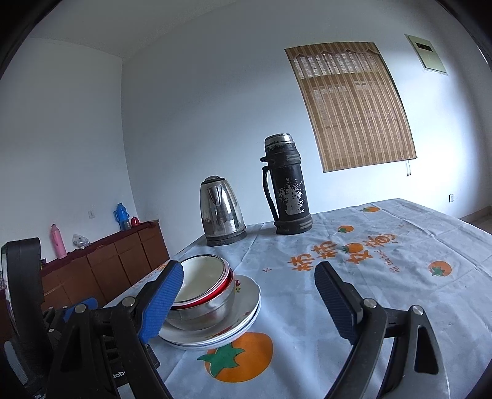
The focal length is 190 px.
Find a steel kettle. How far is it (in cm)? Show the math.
Location: (224, 227)
Opposite edges: (201, 214), (239, 206)
Size in the image = √((239 − 201)² + (214 − 206)²) = 39 px
True size ≈ 14.7 cm
Depth = focal length × true size ÷ size in the image = 190 × 14.7 ÷ 39 = 71.6 cm
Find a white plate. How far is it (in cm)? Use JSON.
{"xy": [246, 297], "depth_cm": 26.9}
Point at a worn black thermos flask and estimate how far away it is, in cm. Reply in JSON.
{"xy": [294, 219], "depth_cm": 60.7}
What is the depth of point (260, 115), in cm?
180.0
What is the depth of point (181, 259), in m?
0.596
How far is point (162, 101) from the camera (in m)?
2.067
